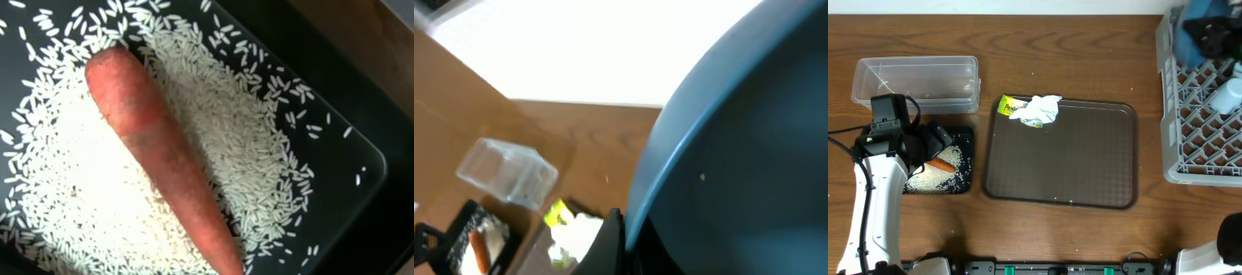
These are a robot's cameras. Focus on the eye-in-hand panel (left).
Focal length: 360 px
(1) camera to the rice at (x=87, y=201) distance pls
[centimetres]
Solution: 19.0 cm.
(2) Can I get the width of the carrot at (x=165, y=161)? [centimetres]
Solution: 2.5 cm.
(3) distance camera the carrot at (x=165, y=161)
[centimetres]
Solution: 16.7 cm.
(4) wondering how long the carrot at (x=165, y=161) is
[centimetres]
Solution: 12.9 cm.
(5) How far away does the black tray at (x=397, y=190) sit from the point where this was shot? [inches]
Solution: 8.2 in.
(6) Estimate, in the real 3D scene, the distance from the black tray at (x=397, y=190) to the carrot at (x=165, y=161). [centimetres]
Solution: 13.2 cm.
